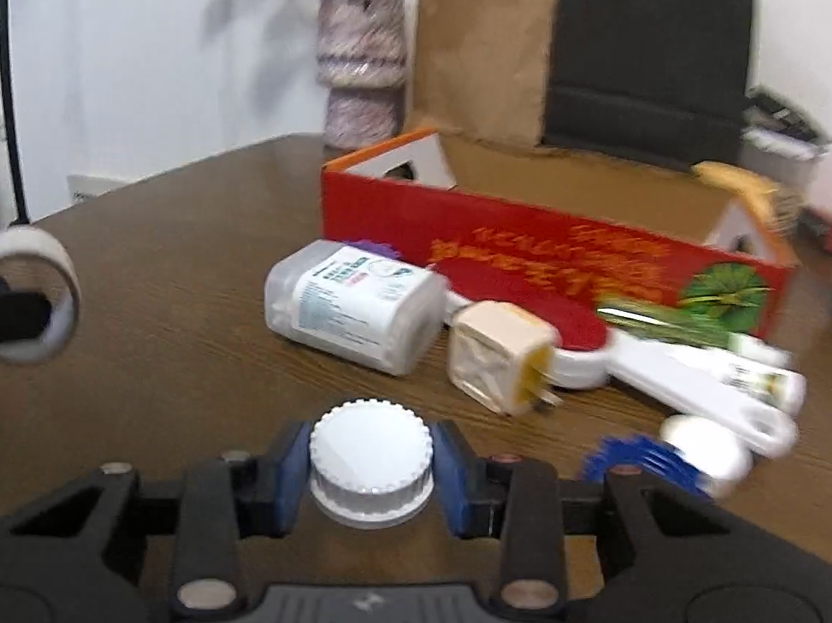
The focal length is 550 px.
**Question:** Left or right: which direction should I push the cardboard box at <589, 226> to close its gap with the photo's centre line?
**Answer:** Left.

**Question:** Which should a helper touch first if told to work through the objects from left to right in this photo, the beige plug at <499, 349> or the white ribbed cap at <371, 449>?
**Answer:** The white ribbed cap.

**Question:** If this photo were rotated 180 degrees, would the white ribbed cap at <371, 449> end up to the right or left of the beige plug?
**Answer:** Right.

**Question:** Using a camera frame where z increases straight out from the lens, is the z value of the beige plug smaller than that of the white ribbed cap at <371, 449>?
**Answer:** No.

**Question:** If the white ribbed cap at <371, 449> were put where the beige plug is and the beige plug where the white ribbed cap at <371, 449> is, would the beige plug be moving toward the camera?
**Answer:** Yes.

